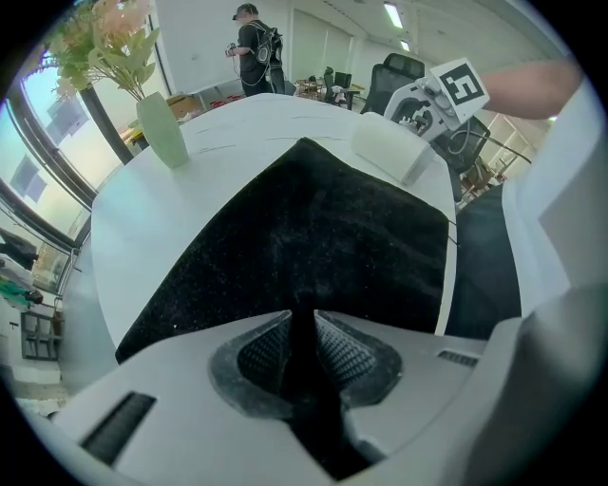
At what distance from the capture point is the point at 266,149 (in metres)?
0.207

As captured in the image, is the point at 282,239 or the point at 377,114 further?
the point at 377,114

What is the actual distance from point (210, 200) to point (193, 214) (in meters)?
0.026

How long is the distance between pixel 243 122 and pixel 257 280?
35.2 centimetres

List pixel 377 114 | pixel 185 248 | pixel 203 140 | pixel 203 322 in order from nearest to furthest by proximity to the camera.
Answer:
pixel 203 322
pixel 185 248
pixel 377 114
pixel 203 140

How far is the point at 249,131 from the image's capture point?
23.9 cm

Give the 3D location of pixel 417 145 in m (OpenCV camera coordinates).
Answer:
(0.146, -0.121, 0.134)

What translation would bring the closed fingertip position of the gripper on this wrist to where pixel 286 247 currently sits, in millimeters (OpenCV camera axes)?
(-22, -47, 10)

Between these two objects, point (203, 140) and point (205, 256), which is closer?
point (205, 256)

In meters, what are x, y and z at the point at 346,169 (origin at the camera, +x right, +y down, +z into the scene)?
(0.050, -0.082, 0.153)

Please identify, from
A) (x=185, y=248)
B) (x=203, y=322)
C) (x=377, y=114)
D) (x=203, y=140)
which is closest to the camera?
(x=203, y=322)

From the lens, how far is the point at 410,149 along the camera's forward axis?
0.140m

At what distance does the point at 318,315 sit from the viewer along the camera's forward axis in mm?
91

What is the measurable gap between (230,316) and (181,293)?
54 mm

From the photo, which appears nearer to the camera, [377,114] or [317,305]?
[317,305]

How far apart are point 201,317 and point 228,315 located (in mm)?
25

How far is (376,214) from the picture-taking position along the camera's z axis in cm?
13.4

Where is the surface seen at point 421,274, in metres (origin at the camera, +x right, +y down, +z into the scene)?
(0.116, 0.034, 0.116)

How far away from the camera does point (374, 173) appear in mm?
195

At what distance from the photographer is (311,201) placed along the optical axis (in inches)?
5.31

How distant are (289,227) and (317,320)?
78 millimetres

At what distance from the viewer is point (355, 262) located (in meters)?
0.117

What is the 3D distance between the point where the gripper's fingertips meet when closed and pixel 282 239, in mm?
61

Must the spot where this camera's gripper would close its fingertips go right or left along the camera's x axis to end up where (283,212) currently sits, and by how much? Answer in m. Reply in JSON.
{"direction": "left", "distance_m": 0.026}

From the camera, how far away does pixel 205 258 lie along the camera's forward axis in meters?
0.111

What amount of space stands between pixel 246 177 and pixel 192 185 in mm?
82
